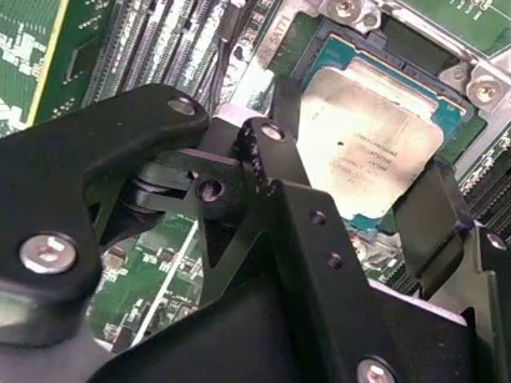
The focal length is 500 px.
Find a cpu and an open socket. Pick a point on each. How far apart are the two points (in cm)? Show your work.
Cpu: at (365, 150), depth ≈ 15.0 cm
Open socket: at (427, 59), depth ≈ 14.1 cm
Offset across the image ≈ 3.1 cm
Depth offset = 15.0 - 14.1 = 0.9 cm
Straight-line distance = sqrt(offset across the image^2 + depth offset^2) = sqrt(3.1^2 + 0.9^2) = 3.2 cm
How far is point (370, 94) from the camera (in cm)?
13.8
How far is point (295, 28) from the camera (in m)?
0.14
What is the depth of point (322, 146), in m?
0.15
